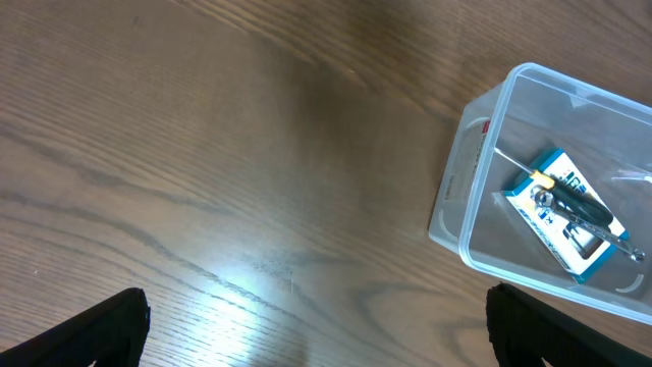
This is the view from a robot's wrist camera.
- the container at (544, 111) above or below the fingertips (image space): above
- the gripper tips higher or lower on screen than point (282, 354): higher
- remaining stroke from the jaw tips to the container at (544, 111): 0.31 m
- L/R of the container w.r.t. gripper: right
